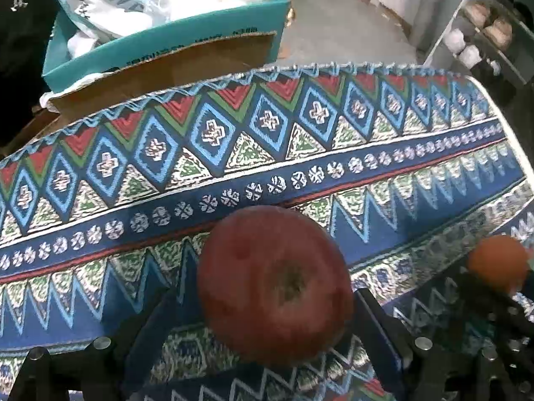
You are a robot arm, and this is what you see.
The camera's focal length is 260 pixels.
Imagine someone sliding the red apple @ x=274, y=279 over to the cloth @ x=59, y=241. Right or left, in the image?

left

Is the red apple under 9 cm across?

yes

